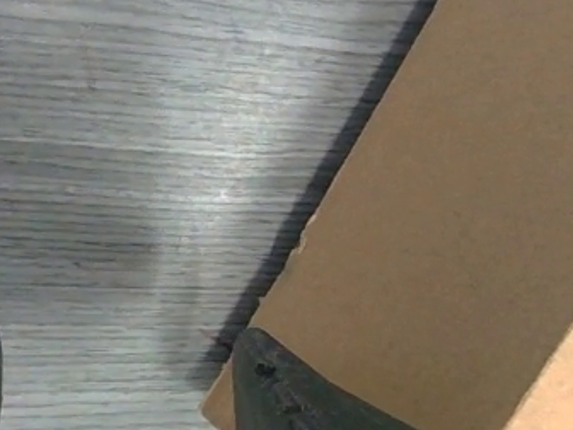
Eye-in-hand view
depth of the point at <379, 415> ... 98 mm
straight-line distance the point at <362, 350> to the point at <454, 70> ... 62 mm
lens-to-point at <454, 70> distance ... 168 mm
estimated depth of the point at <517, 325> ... 139 mm
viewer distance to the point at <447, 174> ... 160 mm
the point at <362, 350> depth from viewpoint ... 159 mm
